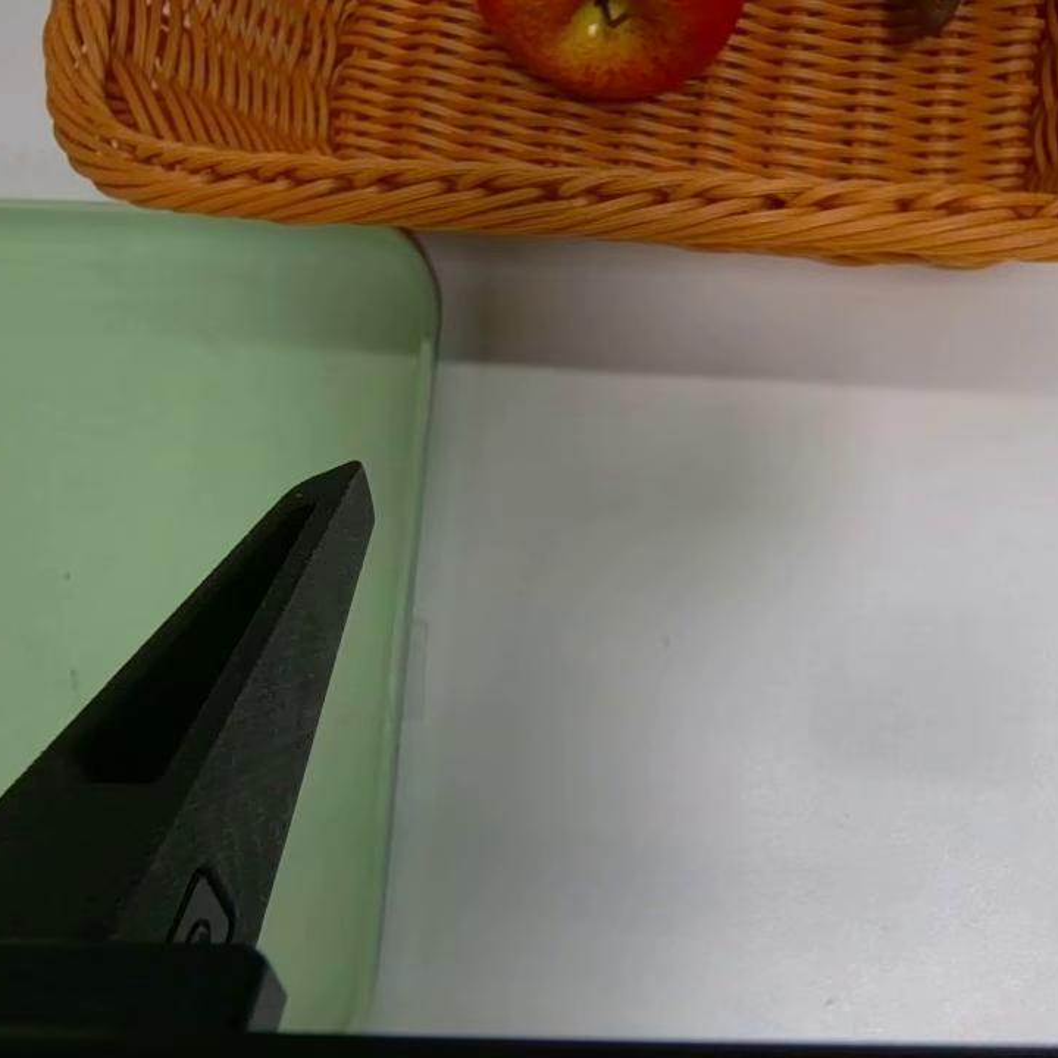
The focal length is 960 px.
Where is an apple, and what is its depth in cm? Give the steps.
Position in the image: (614, 49)
Edge pixels: (509, 49), (720, 49)
Span in the image = 720 - 509 = 211 px
Real span ≈ 6.0 cm
Depth = focal length * real span / span in the image = 960 * 6.0 / 211 = 27.3 cm
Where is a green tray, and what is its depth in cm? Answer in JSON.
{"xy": [137, 365], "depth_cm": 31.4}
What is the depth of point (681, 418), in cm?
30.1
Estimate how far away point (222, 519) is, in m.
0.304
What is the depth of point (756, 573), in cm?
29.2
